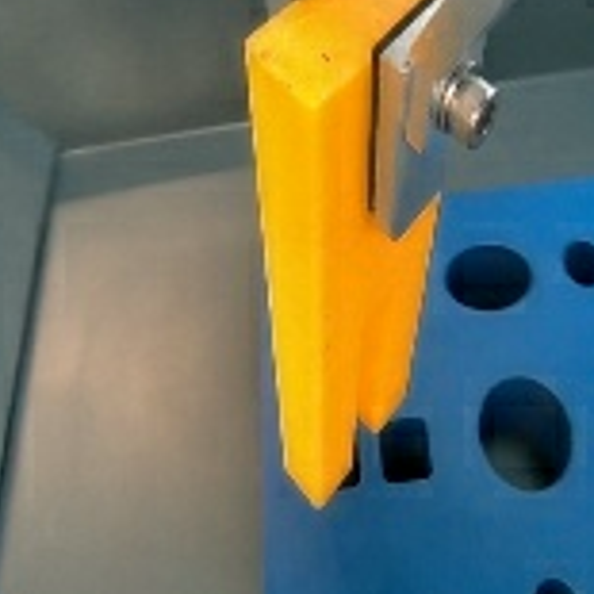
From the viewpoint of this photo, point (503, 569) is 24.7 cm away.
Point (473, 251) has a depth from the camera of 31.7 cm.
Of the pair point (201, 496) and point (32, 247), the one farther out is point (32, 247).
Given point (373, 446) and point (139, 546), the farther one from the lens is point (139, 546).
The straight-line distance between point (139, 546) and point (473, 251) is 21.2 cm.
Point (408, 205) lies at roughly 13.9 cm from the camera.
